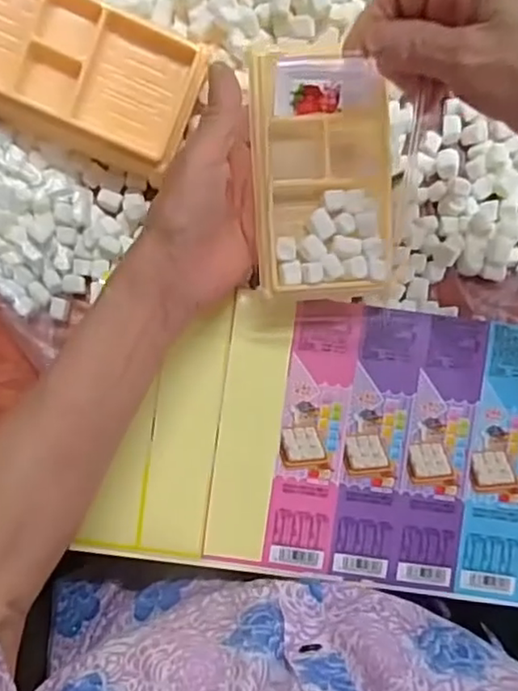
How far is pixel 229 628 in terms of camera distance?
1.109 ft

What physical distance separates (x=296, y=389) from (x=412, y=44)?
0.19 m

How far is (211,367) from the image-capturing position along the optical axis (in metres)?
0.39

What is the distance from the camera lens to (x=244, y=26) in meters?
0.40

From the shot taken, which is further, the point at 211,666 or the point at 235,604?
the point at 235,604

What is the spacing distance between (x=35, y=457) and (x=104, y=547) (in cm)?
10.9

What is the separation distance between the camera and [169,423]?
1.269ft

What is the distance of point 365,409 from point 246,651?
0.538ft

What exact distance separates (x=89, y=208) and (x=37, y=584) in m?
0.23

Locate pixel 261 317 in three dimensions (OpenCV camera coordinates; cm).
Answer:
(0.1, -1.7, 39.3)

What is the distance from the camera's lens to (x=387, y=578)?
395mm

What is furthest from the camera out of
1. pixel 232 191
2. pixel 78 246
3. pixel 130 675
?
pixel 78 246

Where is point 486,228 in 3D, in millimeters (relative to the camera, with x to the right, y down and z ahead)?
(142, -73, 422)

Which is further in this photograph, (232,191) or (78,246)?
(78,246)

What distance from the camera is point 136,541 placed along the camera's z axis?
0.39 metres

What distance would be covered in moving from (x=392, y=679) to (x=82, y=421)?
19.3 cm

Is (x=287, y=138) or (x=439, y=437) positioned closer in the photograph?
(x=287, y=138)

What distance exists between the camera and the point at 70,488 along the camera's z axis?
318 millimetres

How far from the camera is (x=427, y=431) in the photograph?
1.321ft

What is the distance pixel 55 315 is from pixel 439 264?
0.804 ft

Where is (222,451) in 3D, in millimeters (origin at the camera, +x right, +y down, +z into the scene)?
(-23, 67, 391)

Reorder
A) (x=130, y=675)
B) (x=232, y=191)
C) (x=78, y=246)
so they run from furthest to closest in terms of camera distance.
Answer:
(x=78, y=246)
(x=232, y=191)
(x=130, y=675)

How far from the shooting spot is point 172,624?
34.8 cm
